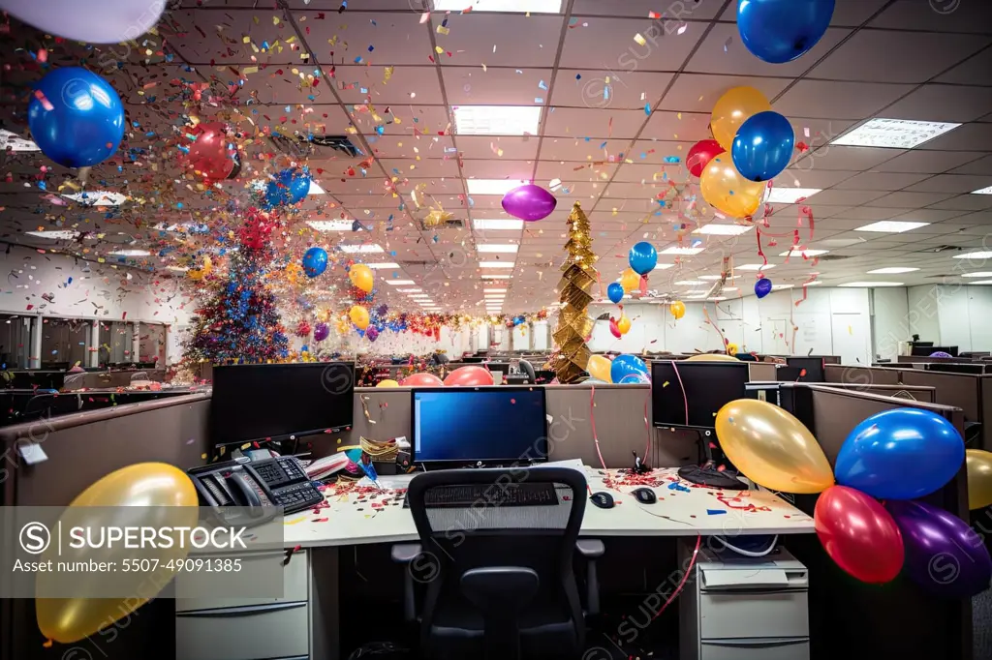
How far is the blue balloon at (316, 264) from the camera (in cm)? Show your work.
Opposite edges: (315, 246), (315, 277)
Real span: about 33.2 cm
Apparent span = 277 - 246 = 31 px
Focal length: about 410 px
Distance = focal length * real span / apparent span = 410 * 33.2 / 31 = 439.1 cm
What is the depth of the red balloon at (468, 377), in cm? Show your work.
Opposite edges: (443, 380), (493, 380)
Real span: about 30.8 cm
Apparent span = 493 - 443 = 50 px
Distance = focal length * real span / apparent span = 410 * 30.8 / 50 = 252.6 cm
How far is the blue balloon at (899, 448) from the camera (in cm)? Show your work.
Opposite edges: (836, 455), (965, 455)
Real span: about 38.2 cm
Apparent span = 965 - 836 = 129 px
Distance = focal length * real span / apparent span = 410 * 38.2 / 129 = 121.4 cm
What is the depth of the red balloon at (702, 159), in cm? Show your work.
Opposite edges: (716, 141), (687, 170)
Real span: about 32.3 cm
Apparent span = sqrt((716 - 687)^2 + (170 - 141)^2) = 41 px
Distance = focal length * real span / apparent span = 410 * 32.3 / 41 = 323.0 cm
